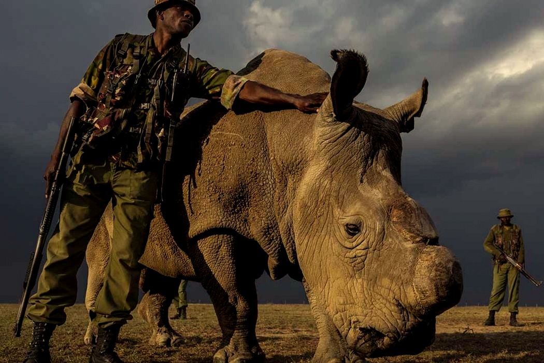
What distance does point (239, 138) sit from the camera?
4297 mm

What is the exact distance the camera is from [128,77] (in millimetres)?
4309

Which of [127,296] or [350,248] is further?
[127,296]

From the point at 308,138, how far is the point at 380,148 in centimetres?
52

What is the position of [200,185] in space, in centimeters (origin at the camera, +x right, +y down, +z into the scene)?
(-55, 3, 436)

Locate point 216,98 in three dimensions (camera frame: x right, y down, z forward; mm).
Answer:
(-441, -654, 4477)

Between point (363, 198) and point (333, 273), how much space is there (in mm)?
502

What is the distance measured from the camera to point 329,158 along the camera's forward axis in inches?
147

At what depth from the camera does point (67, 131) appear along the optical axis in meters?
4.34

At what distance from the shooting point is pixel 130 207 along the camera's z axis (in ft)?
13.8

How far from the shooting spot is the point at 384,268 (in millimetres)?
3240

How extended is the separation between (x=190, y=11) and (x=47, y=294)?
2.46 meters

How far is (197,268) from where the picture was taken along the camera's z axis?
4.42 m

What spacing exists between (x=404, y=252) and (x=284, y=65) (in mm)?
2178

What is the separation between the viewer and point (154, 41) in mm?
4555

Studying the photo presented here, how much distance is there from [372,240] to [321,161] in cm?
72

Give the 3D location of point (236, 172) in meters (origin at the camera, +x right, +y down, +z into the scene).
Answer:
(-0.27, -0.07, 4.23)

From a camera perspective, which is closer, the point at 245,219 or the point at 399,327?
the point at 399,327

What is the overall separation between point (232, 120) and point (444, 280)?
2151 mm

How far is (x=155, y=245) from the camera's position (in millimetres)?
4914

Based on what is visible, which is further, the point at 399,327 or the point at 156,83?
the point at 156,83
